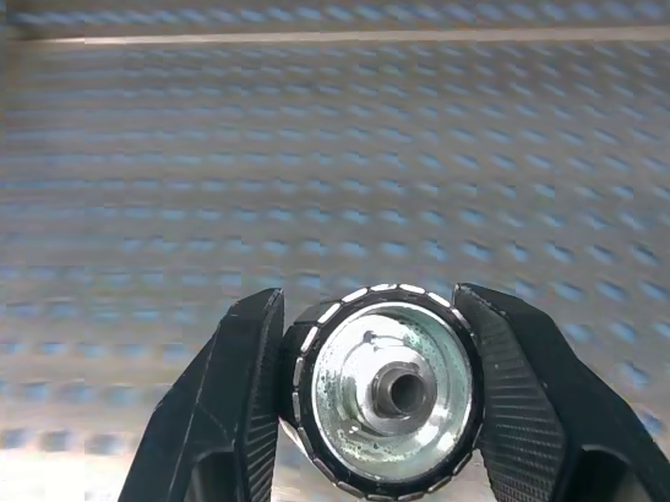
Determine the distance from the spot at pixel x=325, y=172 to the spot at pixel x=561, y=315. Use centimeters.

12.3

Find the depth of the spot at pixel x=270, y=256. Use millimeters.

214

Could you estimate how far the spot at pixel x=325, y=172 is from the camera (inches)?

9.4

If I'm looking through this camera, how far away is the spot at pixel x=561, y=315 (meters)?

0.199

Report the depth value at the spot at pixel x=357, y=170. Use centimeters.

24.0

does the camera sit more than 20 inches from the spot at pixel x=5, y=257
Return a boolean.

False

